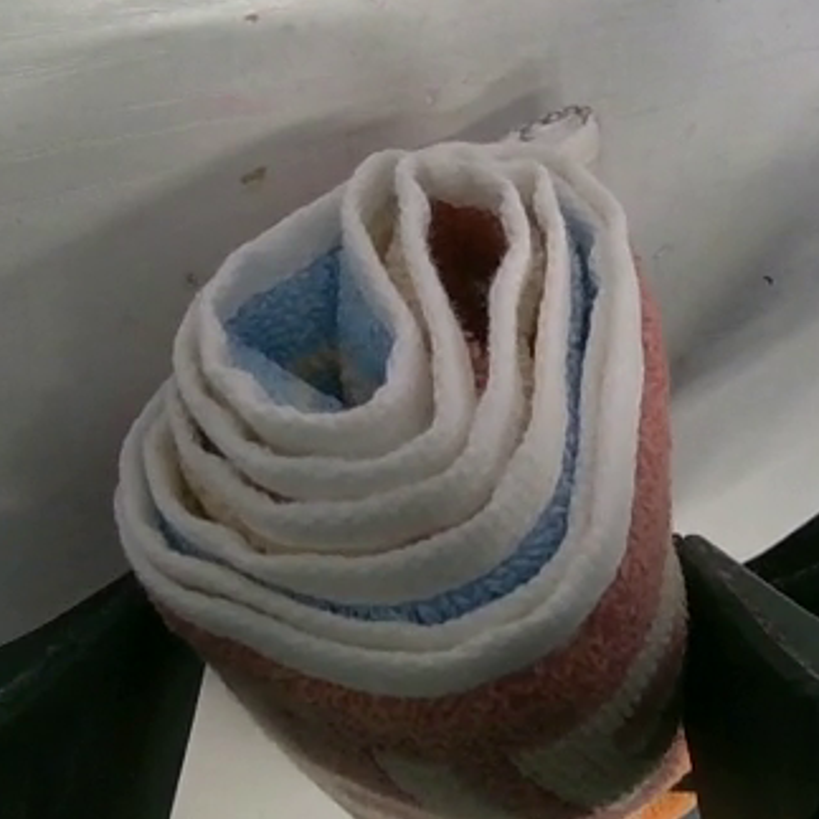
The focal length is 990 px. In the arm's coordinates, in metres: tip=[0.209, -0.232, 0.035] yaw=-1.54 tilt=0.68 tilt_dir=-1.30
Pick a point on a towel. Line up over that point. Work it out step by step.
Towel: pixel (391, 503)
Going straight down, the gripper lands at: (441, 549)
Error right in the picture ~ -0.023 m
Error up in the picture ~ 0.045 m
Picture right, in the arm's axes = (cos(yaw), sin(yaw)) = (cos(-1.54), sin(-1.54)) = (0.031, -1.000)
Picture up, in the arm's axes = (-sin(yaw), cos(yaw)) = (1.000, 0.031)
Move = error right * picture right + error up * picture up = -0.023 * (0.031, -1.000) + 0.045 * (1.000, 0.031) = (0.044, 0.024) m
Goal = tip + move = (0.209, -0.232) + (0.044, 0.024) = (0.253, -0.208) m
Length of the move = sqrt(0.044**2 + 0.024**2) = 0.050 m
Lined up already (within 0.02 m)? 0.050 >= 0.02, so no
